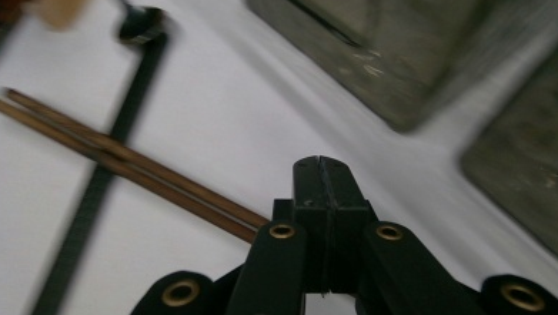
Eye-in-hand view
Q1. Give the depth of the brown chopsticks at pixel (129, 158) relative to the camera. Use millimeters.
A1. It's roughly 156 mm from the lens.

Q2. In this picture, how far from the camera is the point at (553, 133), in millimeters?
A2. Estimated at 94 mm.

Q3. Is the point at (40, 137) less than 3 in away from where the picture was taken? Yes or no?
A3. no

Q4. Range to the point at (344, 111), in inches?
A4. That's 6.3 in.

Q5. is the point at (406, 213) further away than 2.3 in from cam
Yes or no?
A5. yes

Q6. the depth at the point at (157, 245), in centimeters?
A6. The point at (157, 245) sits about 13.5 cm away.

